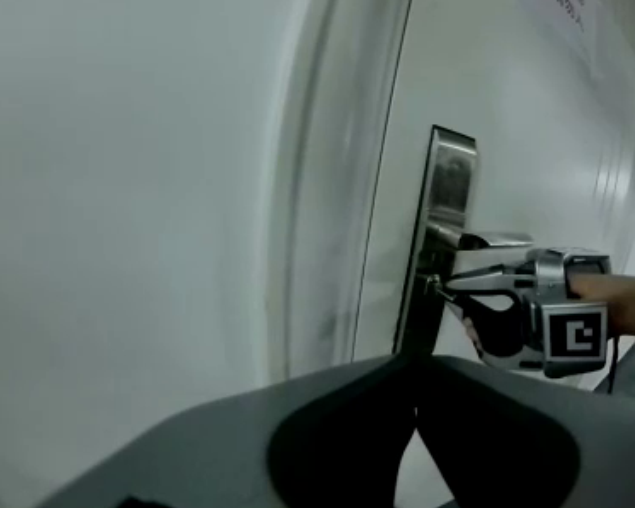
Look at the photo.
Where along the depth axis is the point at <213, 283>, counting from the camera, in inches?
10.1 in.
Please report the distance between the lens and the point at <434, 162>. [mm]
261 mm.
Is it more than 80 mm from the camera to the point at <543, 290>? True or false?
True.
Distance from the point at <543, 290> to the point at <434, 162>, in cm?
18.4 cm.
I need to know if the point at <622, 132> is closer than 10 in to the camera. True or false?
False.
